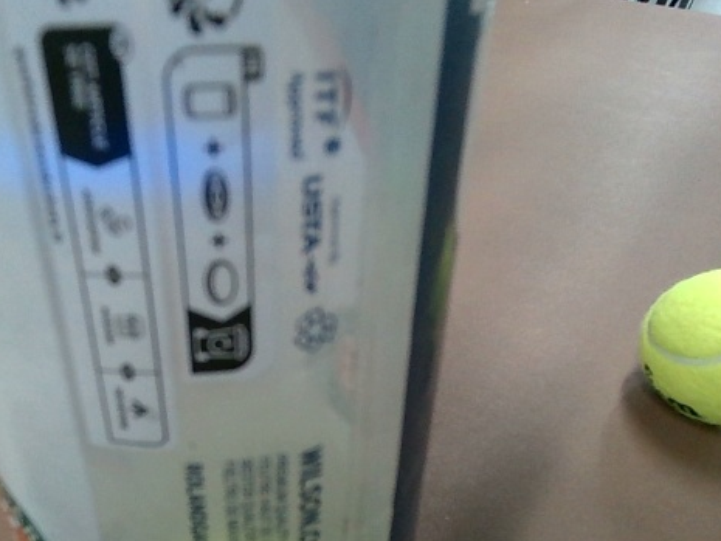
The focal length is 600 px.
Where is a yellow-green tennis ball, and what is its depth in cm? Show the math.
Location: (710, 344)
Endpoints: (703, 272), (703, 422)
Apparent size = 422 - 272 = 150 px
Actual size ≈ 6.5 cm
Depth = focal length * actual size / apparent size = 600 * 6.5 / 150 = 26.0 cm
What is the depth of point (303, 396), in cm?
7.3
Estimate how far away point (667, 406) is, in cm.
27.6
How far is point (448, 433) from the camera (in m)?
0.262
